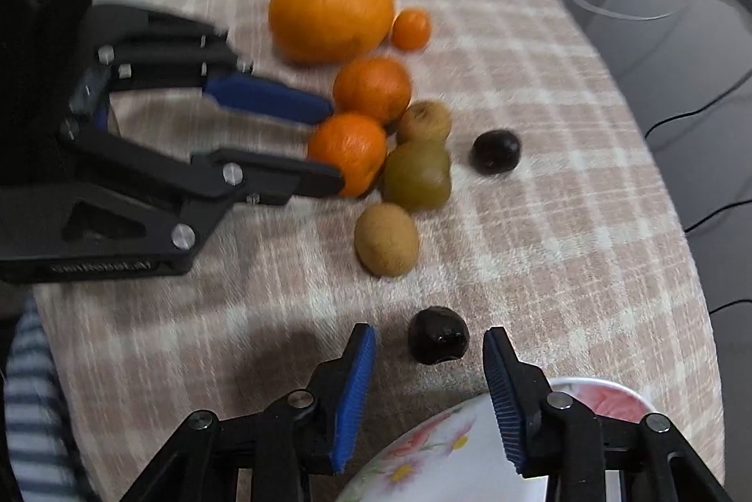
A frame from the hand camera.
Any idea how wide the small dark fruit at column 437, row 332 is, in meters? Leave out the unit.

0.025

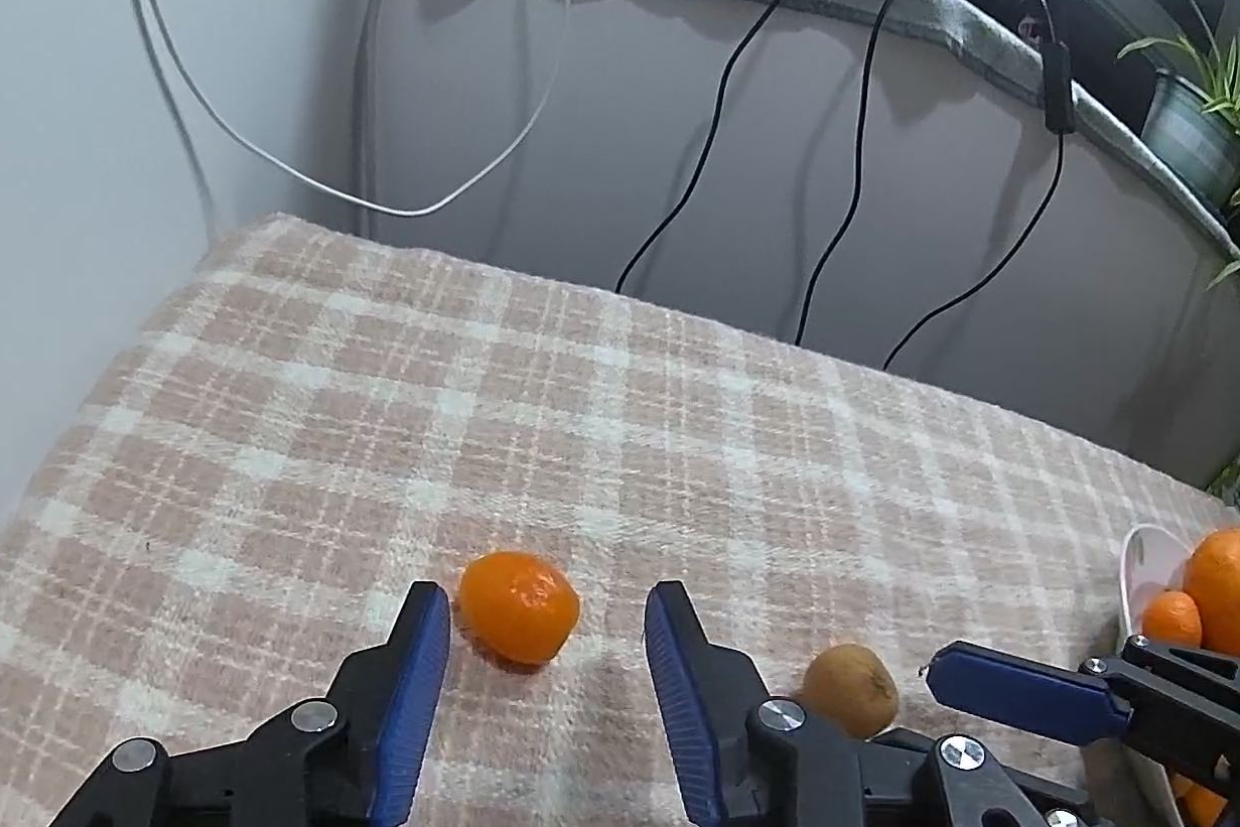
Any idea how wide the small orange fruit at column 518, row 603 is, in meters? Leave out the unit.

0.029

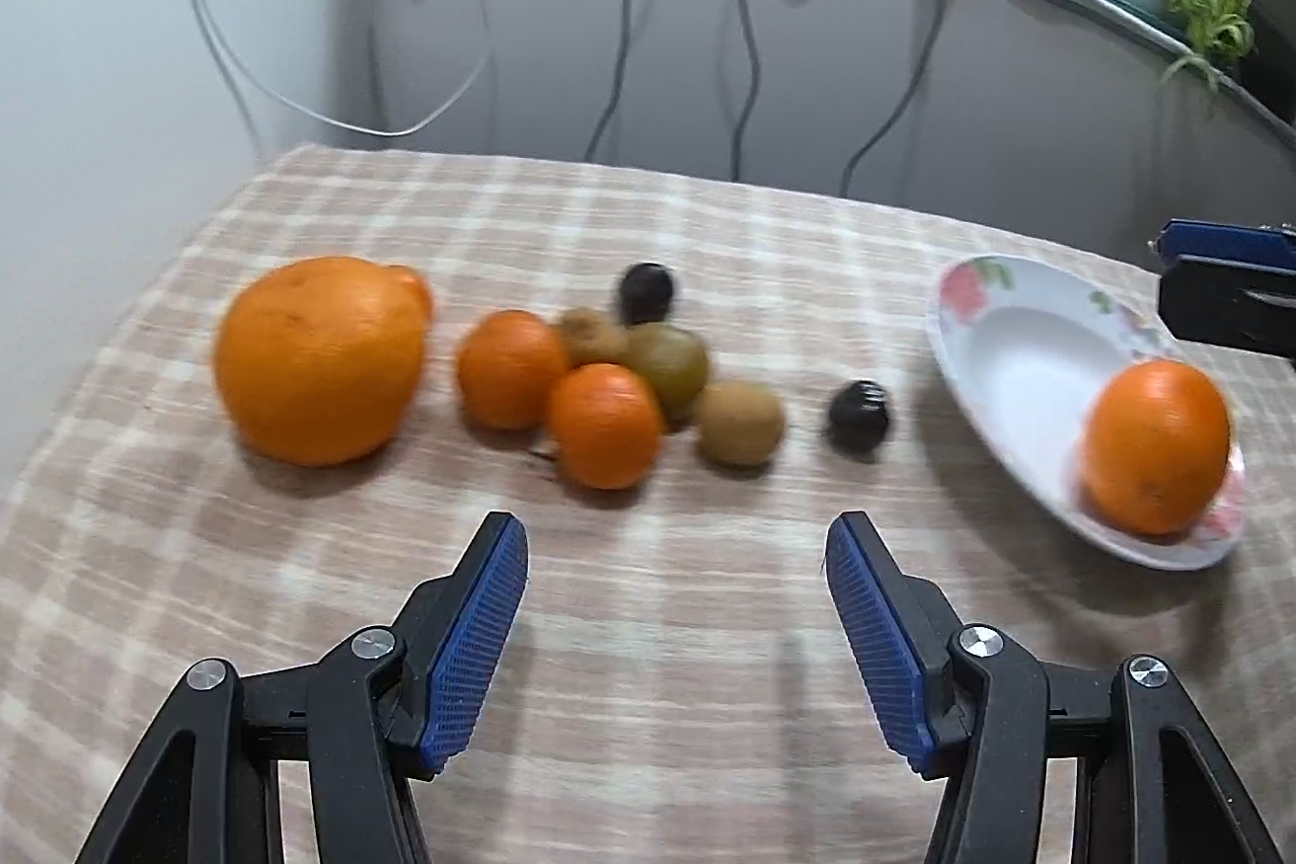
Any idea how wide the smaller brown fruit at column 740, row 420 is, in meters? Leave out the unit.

0.028

